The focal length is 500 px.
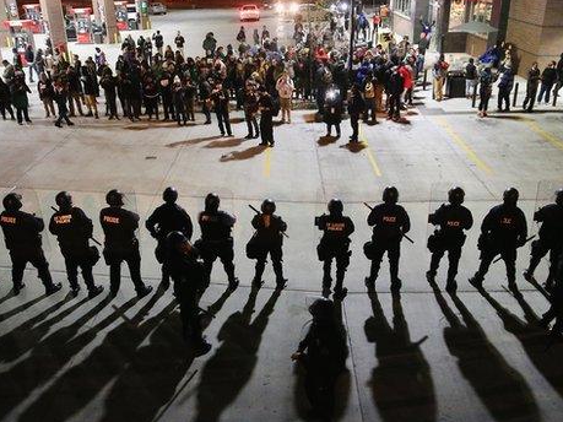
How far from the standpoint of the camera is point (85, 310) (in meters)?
7.01

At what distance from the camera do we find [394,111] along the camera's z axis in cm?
1599

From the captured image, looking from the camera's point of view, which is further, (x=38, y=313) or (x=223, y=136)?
(x=223, y=136)

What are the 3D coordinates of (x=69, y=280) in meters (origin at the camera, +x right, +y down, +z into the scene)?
(-3.09, 1.01, 7.31)

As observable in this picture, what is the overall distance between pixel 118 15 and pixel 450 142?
1292 inches

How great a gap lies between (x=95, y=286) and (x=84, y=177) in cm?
498

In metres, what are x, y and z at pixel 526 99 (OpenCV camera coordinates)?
(7.78, -3.52, 16.00)

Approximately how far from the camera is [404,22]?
110 ft

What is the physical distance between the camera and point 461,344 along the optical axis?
20.3 ft

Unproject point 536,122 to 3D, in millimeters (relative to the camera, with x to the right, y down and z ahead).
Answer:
(7649, -2667, 15115)

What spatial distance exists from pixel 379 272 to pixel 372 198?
271cm

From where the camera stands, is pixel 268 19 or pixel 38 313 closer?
pixel 38 313

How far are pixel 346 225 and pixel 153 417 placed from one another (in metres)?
3.31

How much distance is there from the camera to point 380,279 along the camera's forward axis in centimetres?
764

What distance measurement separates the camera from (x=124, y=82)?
15.5 metres

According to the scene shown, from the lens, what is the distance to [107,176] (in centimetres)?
1171

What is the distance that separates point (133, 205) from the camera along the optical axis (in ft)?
33.2

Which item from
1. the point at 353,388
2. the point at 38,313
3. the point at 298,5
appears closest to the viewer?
the point at 353,388

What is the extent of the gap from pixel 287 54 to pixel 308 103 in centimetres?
336

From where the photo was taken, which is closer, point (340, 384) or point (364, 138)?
point (340, 384)

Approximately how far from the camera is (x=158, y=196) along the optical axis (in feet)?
34.4

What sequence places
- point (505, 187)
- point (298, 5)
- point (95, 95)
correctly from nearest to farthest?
point (505, 187), point (95, 95), point (298, 5)

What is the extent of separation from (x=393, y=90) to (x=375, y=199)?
624cm
